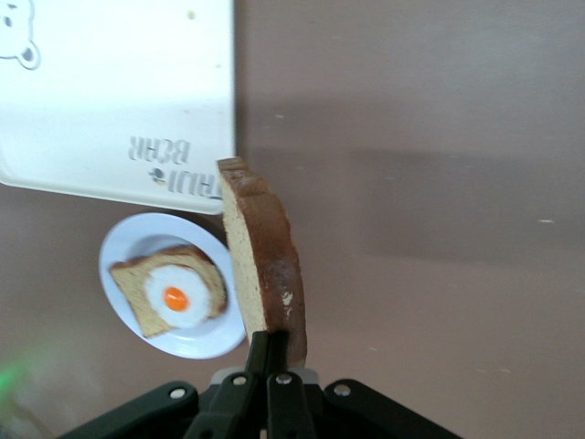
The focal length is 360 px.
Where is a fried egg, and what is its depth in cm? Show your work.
Location: (177, 293)
Opposite edges: (163, 266), (194, 327)
Span in pixels = √((194 - 163)² + (327 - 266)²) = 68 px
Actual span ≈ 9.1 cm
Depth = focal length × actual span / span in pixels = 360 × 9.1 / 68 = 48.2 cm
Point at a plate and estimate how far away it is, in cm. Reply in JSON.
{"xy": [144, 233], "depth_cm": 45.1}
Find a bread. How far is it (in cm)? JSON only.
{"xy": [265, 258], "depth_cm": 14.5}
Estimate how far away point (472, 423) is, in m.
0.462
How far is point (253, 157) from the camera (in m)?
0.404
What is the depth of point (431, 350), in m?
0.437
